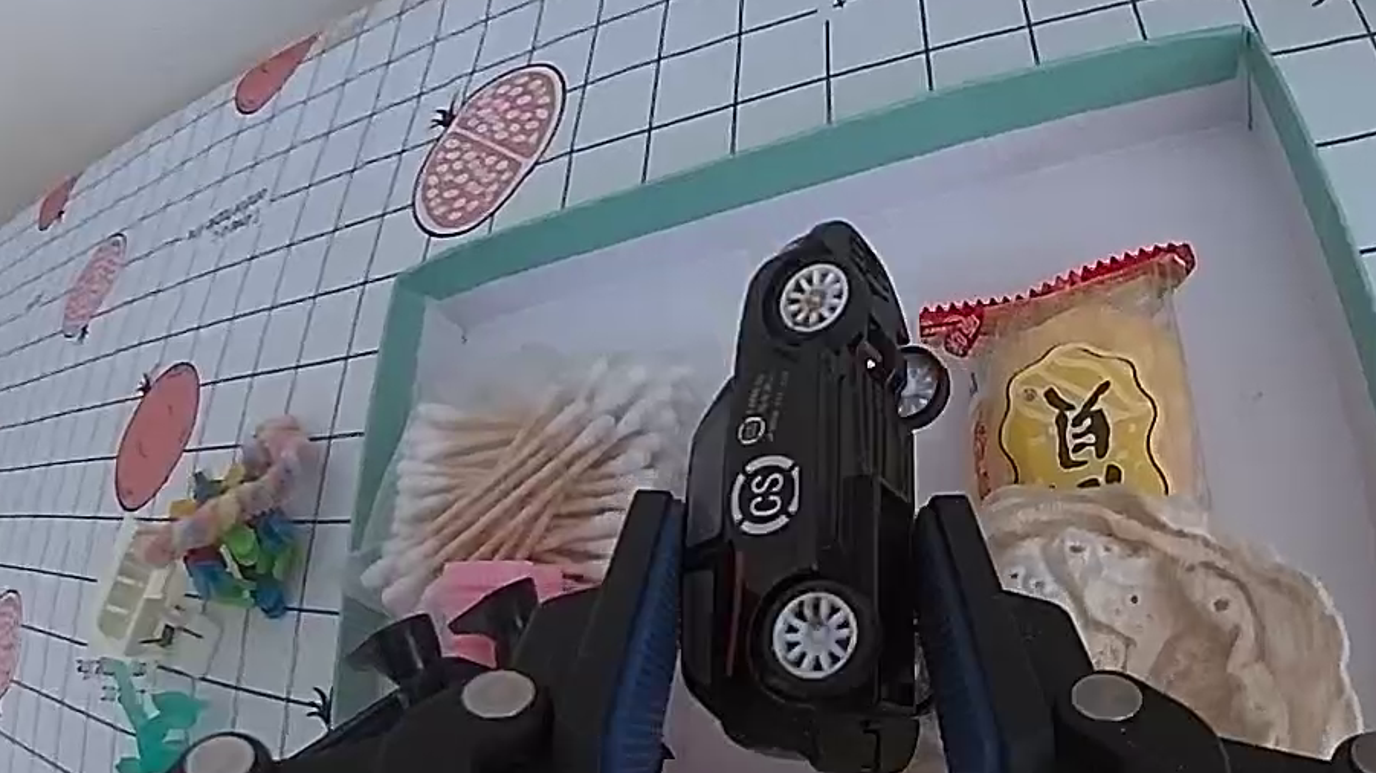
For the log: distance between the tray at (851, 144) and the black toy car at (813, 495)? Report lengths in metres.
About 0.123 m
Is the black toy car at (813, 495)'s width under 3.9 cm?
Yes
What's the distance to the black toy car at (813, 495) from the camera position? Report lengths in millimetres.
About 106 mm
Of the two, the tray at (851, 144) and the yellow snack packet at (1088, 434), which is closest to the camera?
The yellow snack packet
